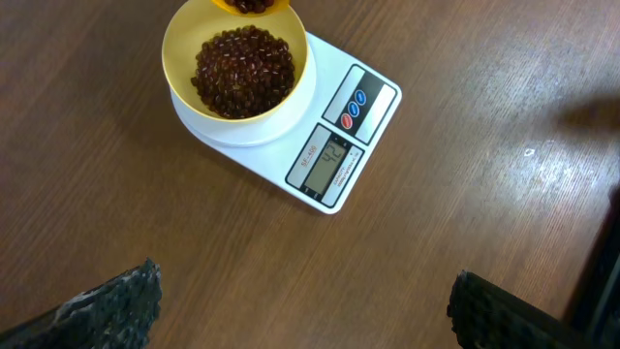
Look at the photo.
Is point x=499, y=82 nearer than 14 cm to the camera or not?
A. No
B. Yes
A
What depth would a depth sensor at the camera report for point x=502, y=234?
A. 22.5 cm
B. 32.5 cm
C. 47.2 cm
B
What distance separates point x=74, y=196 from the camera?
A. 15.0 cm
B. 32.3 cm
B
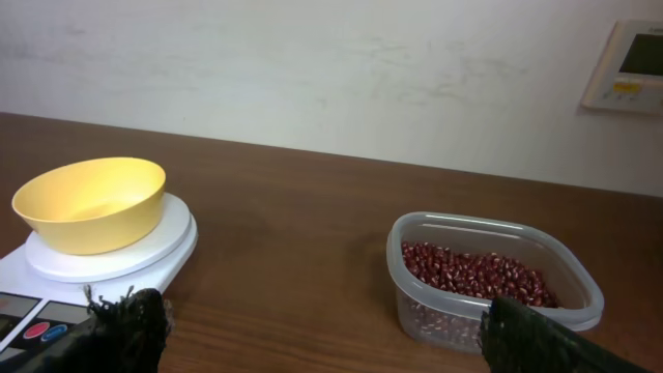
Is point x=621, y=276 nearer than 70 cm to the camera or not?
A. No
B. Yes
B
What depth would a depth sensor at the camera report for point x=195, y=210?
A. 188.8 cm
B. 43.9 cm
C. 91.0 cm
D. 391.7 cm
B
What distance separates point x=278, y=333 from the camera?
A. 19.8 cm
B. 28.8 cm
B
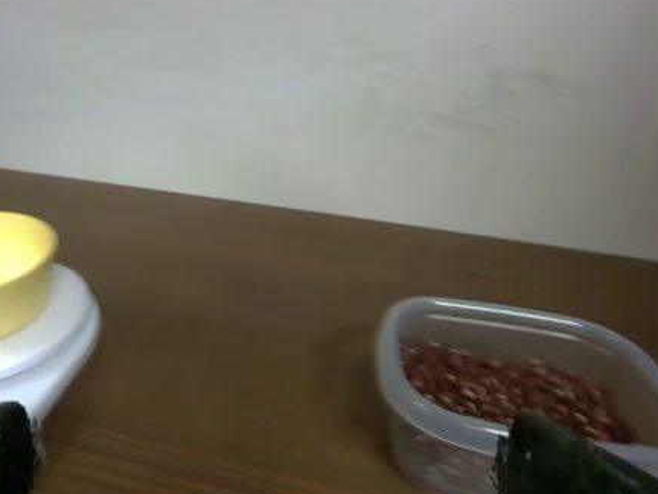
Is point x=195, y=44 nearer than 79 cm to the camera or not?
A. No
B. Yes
B
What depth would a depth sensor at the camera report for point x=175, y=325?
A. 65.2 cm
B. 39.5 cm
B
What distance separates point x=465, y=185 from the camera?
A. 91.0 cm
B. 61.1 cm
B
